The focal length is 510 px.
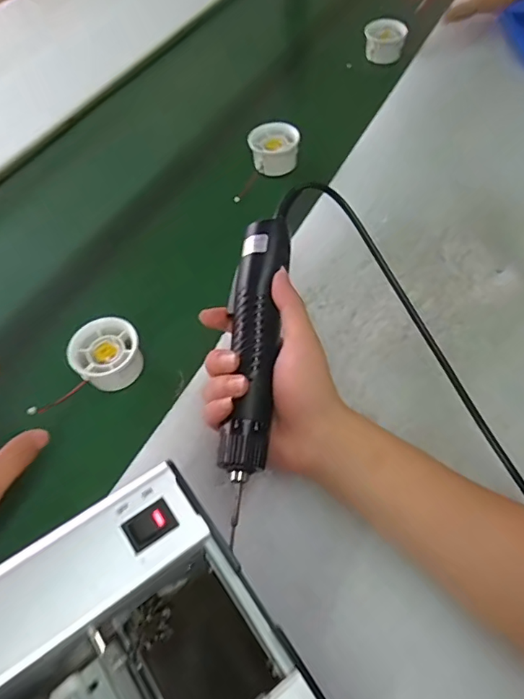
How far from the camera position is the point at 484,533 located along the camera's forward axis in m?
0.320

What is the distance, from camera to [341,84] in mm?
1112

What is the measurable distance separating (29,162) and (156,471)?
51.5 cm

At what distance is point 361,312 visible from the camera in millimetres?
457

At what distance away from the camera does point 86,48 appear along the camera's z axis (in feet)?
3.064

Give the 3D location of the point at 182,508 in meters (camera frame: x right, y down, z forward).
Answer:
(-0.035, 0.071, 0.226)

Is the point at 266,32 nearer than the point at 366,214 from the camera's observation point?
No

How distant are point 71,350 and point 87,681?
26.6 centimetres

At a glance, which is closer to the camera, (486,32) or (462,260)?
(462,260)

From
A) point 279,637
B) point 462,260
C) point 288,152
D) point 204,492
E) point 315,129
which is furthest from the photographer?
point 315,129

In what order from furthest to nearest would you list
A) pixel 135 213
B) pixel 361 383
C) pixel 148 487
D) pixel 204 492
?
pixel 135 213
pixel 361 383
pixel 204 492
pixel 148 487

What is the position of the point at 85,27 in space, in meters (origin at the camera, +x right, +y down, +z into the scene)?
(-0.318, -0.580, 0.916)

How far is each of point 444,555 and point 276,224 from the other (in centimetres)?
27.1

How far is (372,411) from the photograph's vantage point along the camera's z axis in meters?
0.418

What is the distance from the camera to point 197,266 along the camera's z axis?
0.666m

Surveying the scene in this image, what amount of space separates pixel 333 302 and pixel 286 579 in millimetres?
239

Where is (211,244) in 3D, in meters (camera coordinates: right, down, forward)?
(-0.066, -0.137, 0.662)

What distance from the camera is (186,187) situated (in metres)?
0.667

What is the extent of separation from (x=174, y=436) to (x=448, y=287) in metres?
0.282

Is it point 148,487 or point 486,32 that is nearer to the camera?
point 148,487

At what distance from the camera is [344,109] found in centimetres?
114.1

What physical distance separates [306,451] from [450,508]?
98 millimetres

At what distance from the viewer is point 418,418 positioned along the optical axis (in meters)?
0.412
